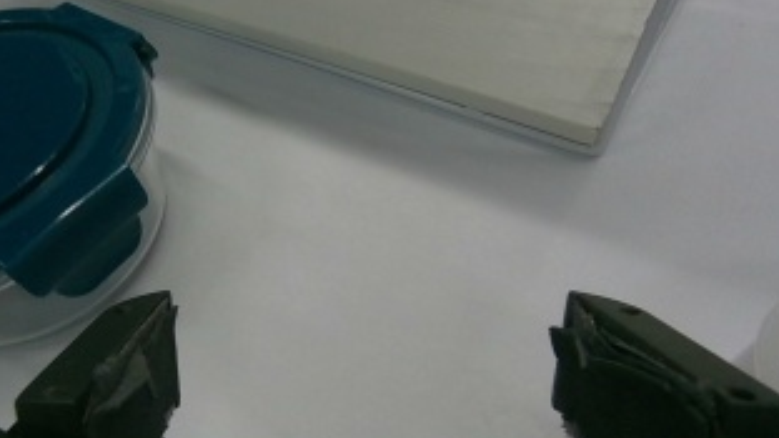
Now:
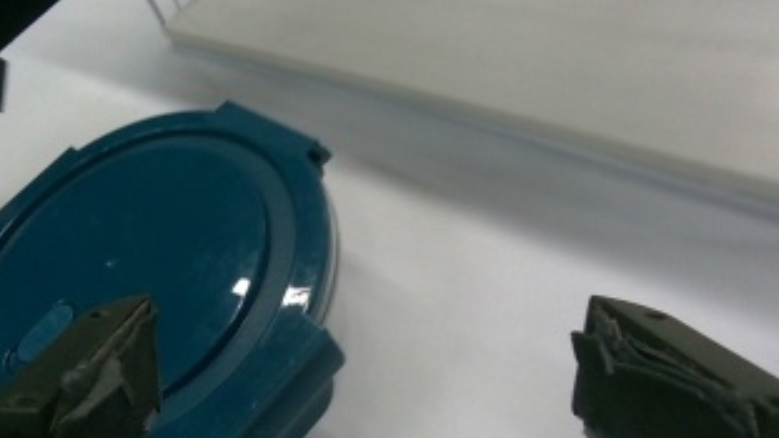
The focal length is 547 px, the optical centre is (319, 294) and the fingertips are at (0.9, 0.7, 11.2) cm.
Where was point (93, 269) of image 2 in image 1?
out of view
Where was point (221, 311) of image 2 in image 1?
[42, 152]
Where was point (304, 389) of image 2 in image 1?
[110, 218]
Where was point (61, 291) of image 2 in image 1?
out of view
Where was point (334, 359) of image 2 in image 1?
[138, 197]
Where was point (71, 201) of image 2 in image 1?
out of view
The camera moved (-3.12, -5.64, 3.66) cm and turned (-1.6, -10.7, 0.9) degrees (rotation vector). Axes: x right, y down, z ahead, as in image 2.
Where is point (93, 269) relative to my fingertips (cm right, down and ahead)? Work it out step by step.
In image 1: out of view, so can't triangulate
Depth by eye ≈ 18.3 cm
Right of the camera = (x - centre x) · depth / focal length = (93 - 319) · 18.3 / 547 = -7.6 cm
Down from the camera = (y - centre y) · depth / focal length = (269 - 294) · 18.3 / 547 = -0.8 cm
Offset = (right, down, depth) - fingertips = (-7.6, -0.8, 18.3) - (0.9, 0.7, 11.2) = (-8.5, -1.5, 7.1) cm
Would the fingertips close on that exact spot? no
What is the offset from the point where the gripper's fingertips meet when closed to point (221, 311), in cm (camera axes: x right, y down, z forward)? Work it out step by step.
In image 1: (42, 152)
Lens distortion: small
With the camera's turn undone = (42, 152) rotated by (1.6, 10.7, -0.9) degrees = (157, 150)
Disparity in y = 150 - 311 = -161 px
Pixels from centre = 150 - 294 = -144 px
Depth = (focal length · move down - pixels from centre · move ahead) / disparity = (547 · (-5.64) - (-144) · 3.66) / (-161) = (-3085.08 - (-527.04)) / (-161) = -2558.04 / (-161) = 15.9 cm
Right of the camera = (x - centre x) · depth / focal length = (221 - 319) · 15.9 / 547 = -2.8 cm
Down from the camera = (y - centre y) · depth / focal length = (311 - 294) · 15.9 / 547 = 0.5 cm
Offset = (right, down, depth) - fingertips = (-2.8, 0.5, 15.9) - (0.9, 0.7, 11.2) = (-3.7, -0.2, 4.7) cm
Would the fingertips close on that exact spot? no
